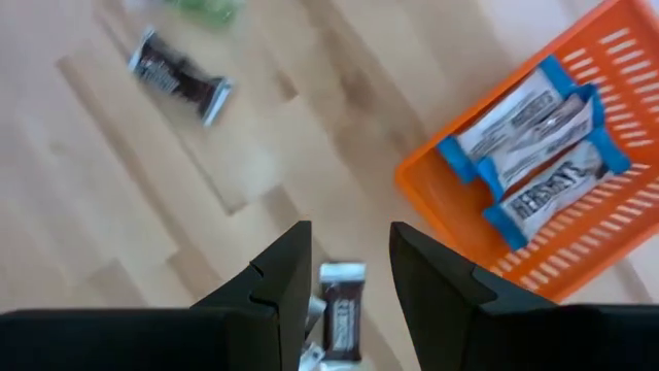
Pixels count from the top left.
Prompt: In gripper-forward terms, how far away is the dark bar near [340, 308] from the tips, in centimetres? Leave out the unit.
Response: 9.1

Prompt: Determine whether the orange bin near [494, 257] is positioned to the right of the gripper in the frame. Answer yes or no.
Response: yes

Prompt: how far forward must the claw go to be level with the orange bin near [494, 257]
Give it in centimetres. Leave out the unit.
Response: 10.0

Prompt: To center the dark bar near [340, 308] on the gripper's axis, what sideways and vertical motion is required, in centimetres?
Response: 0.3 left, 10.6 down

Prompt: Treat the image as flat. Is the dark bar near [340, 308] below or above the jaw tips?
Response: below

